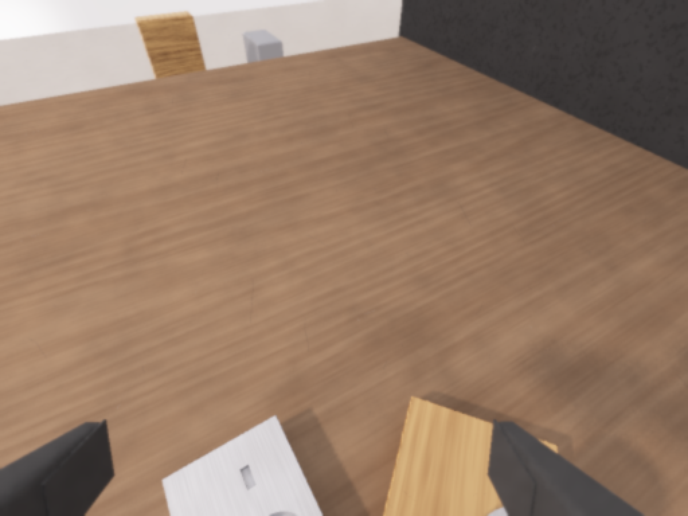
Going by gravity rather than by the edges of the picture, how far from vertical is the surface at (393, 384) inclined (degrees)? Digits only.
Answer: 90
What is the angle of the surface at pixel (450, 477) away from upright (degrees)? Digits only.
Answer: 90
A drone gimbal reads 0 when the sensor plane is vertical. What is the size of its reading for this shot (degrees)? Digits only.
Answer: 46
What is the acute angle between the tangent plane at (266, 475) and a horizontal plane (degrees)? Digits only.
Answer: 0
